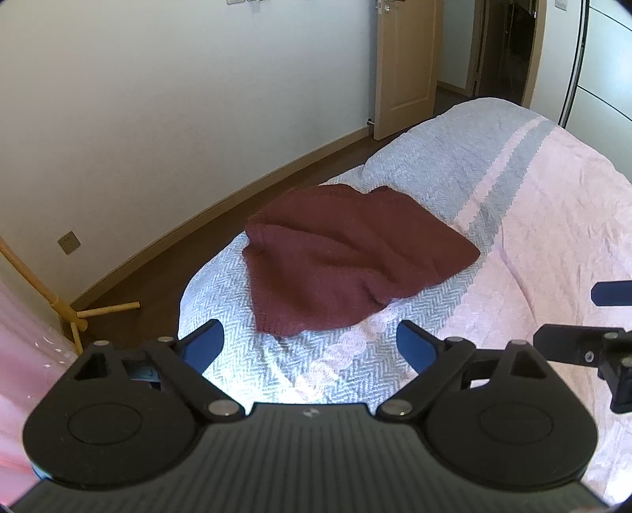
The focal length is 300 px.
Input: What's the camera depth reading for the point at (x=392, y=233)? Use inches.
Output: 19 inches.
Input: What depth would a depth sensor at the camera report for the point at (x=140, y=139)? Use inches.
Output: 47 inches.
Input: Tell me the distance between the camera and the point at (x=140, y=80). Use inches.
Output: 40 inches.
